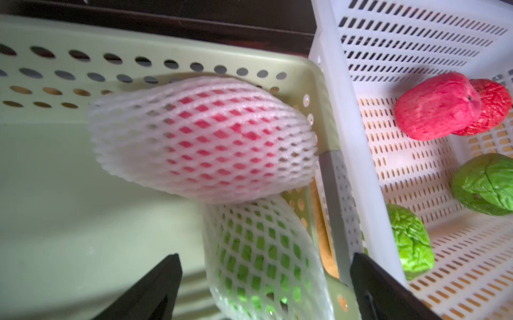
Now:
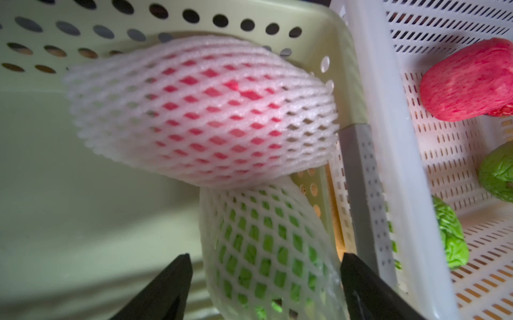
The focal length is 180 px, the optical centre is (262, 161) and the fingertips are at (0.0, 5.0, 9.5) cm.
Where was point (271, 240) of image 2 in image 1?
[263, 240]
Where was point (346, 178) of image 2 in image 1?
[326, 195]
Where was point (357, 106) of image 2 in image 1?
[331, 136]
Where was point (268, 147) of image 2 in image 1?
[263, 165]
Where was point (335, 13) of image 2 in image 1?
[313, 62]
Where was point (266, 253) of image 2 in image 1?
[259, 251]
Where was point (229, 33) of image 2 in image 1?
[228, 76]
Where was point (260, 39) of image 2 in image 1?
[253, 80]
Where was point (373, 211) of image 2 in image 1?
[346, 222]
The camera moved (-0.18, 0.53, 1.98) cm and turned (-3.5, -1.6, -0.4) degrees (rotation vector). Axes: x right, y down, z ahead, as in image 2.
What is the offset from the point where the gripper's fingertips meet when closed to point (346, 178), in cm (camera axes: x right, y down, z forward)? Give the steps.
Same point in image 1: (326, 195)
Lens distortion: small
Corrected for the turn = (326, 195) rotated by (3.5, 1.6, 0.4) degrees = (331, 184)
Parallax in x = 331 − 346 = -15 px
Pixels from centre = 331 − 262 = 69 px
Depth = (focal length × move right − pixels from centre × move ahead) ÷ parallax = (180 × (-0.18) − 69 × 1.98) ÷ (-15) = (-32.4 − 136.62) ÷ (-15) = -169.02 ÷ (-15) = 11.3 cm
Right of the camera = (x − centre x) × depth ÷ focal length = (346 − 262) × 11.3 ÷ 180 = 5.3 cm
Down from the camera = (y − centre y) × depth ÷ focal length = (178 − 161) × 11.3 ÷ 180 = 1.1 cm
From the fingertips = (right, down, depth) − fingertips = (5.3, 1.1, 11.3) − (0.0, 5.0, 9.5) = (5.3, -3.9, 1.8) cm
Would closing now pinch that exact spot? no
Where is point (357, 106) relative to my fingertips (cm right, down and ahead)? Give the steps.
Same point in image 1: (331, 136)
Lens distortion: small
Corrected for the turn = (331, 136) rotated by (3.5, 1.6, 0.4) degrees = (338, 125)
Parallax in x = 338 − 357 = -19 px
Pixels from centre = 338 − 262 = 76 px
Depth = (focal length × move right − pixels from centre × move ahead) ÷ parallax = (180 × (-0.18) − 76 × 1.98) ÷ (-19) = (-32.4 − 150.48) ÷ (-19) = -182.88 ÷ (-19) = 9.6 cm
Right of the camera = (x − centre x) × depth ÷ focal length = (357 − 262) × 9.6 ÷ 180 = 5.1 cm
Down from the camera = (y − centre y) × depth ÷ focal length = (106 − 161) × 9.6 ÷ 180 = -2.9 cm
From the fingertips = (right, down, depth) − fingertips = (5.1, -2.9, 9.6) − (0.0, 5.0, 9.5) = (5.1, -7.9, 0.1) cm
Would closing now pinch that exact spot? no
